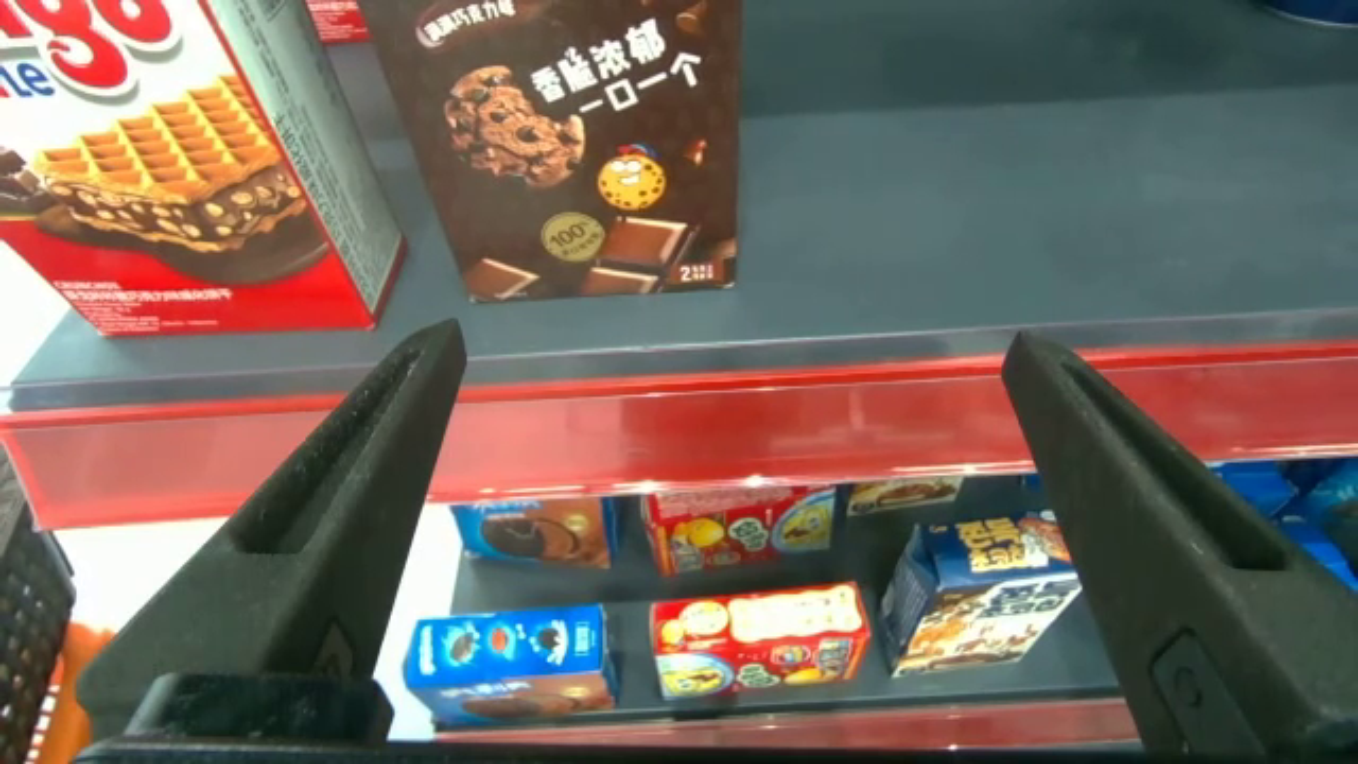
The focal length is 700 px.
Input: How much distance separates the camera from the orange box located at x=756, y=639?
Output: 44.9 cm.
